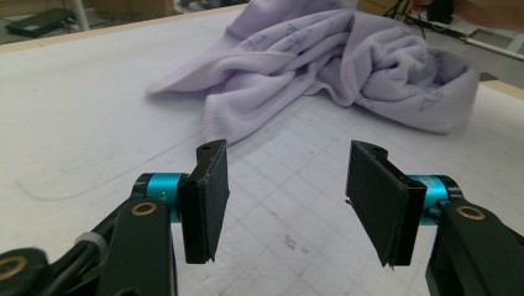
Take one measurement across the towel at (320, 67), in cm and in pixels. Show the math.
True size ≈ 30.8 cm
Opposite edges: (168, 75), (466, 61)
Apparent size = √((466 − 168)² + (75 − 61)²) = 298 px
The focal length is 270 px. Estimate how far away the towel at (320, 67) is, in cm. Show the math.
Distance from the camera = focal length × true size / apparent size = 270 × 30.8 / 298 = 27.9 cm
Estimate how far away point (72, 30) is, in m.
1.698
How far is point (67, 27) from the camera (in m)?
1.723
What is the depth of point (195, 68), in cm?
23.7
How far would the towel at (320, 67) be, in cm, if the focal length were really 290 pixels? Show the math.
Distance from the camera = focal length × true size / apparent size = 290 × 30.8 / 298 = 30.0 cm
